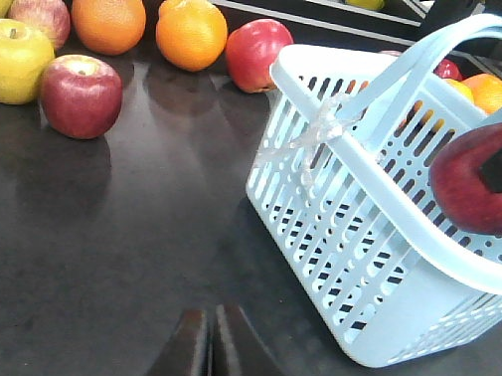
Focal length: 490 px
**Question:** Does the red apple at x=81, y=87 measure wider than 0.038 metres across? Yes or no?
**Answer:** yes

**Question:** which one closer to camera, the red apple at x=81, y=87 or the handle at x=417, y=64?
**Answer:** the handle

